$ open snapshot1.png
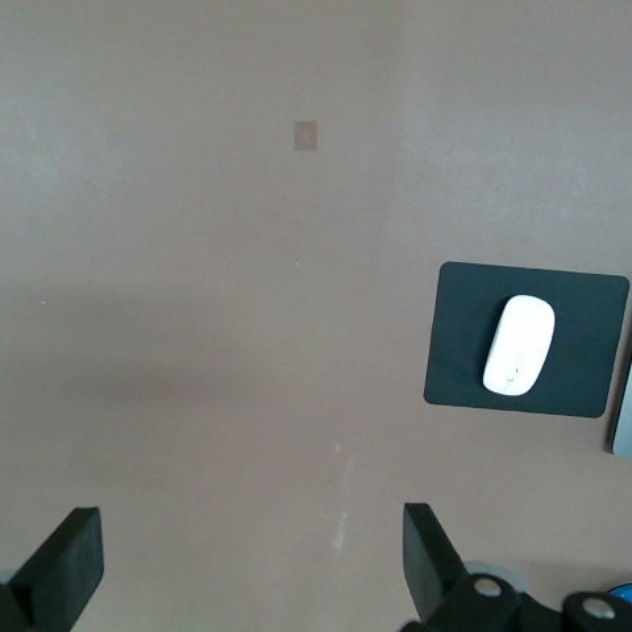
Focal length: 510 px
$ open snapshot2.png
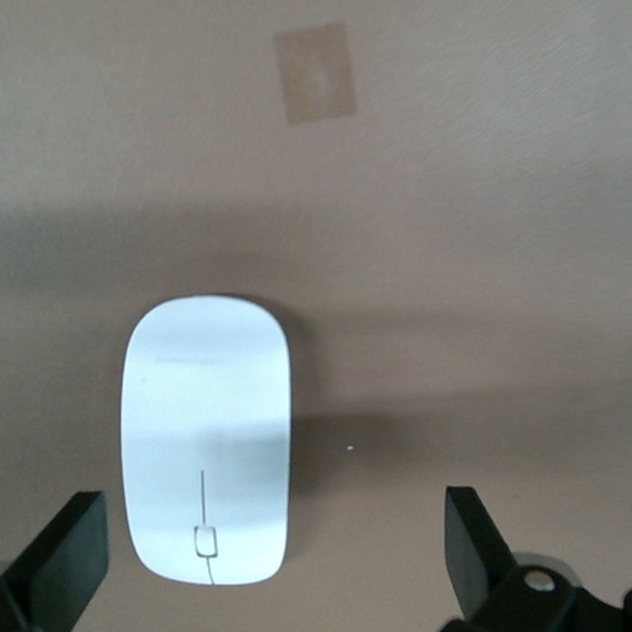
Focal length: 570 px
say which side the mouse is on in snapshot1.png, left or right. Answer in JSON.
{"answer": "right"}

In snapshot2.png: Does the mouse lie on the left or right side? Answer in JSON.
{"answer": "left"}

